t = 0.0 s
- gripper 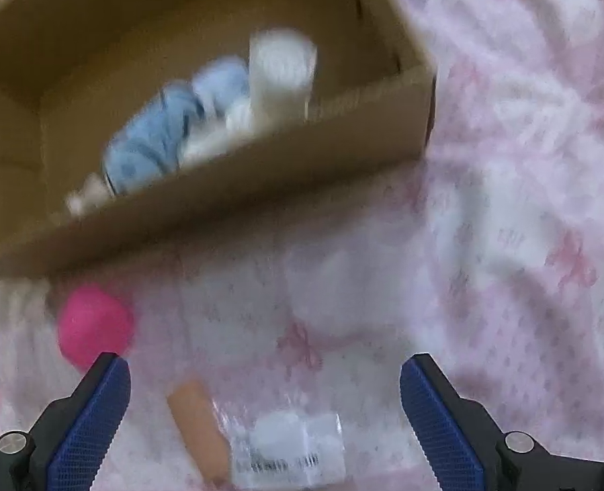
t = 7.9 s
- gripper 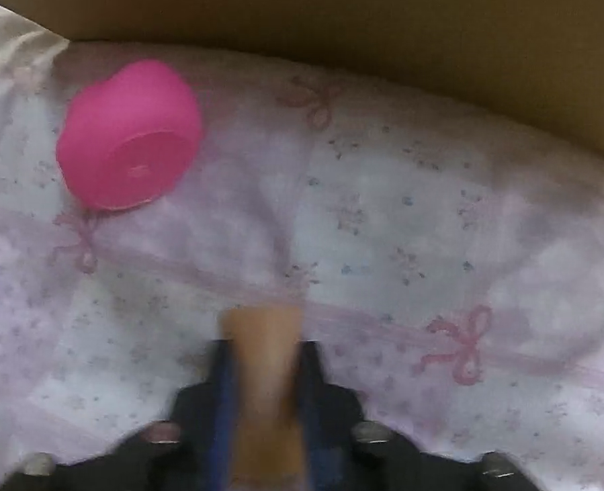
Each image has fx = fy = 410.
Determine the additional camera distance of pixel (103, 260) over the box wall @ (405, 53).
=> about 0.025 m
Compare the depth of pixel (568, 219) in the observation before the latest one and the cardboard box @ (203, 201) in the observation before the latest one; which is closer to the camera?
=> pixel (568, 219) in the observation before the latest one
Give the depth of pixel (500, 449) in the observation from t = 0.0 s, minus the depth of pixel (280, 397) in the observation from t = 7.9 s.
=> -0.033 m
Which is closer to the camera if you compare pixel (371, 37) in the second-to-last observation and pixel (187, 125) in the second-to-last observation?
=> pixel (187, 125) in the second-to-last observation
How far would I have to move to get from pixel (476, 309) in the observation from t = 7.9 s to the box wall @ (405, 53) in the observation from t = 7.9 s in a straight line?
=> about 0.078 m
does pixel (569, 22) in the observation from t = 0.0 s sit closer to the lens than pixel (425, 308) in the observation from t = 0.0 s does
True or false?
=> false
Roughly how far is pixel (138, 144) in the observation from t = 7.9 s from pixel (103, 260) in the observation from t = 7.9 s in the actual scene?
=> about 0.053 m
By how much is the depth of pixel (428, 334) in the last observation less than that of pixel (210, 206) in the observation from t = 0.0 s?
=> 0.076 m
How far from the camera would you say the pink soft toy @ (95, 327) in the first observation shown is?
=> about 0.190 m
